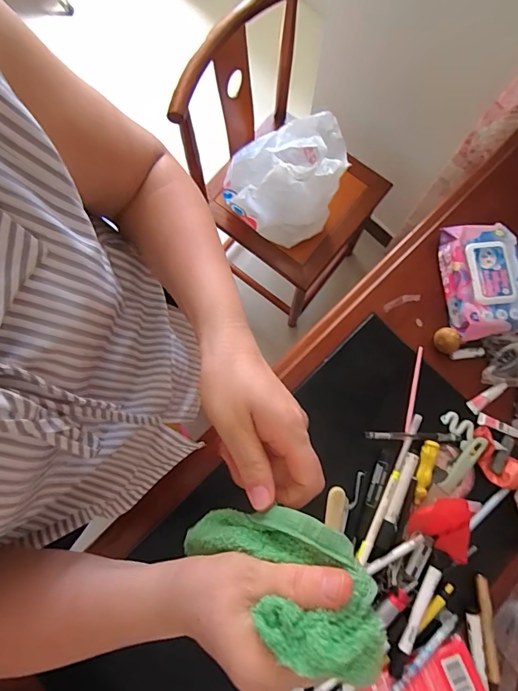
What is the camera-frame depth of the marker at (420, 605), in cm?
54.6
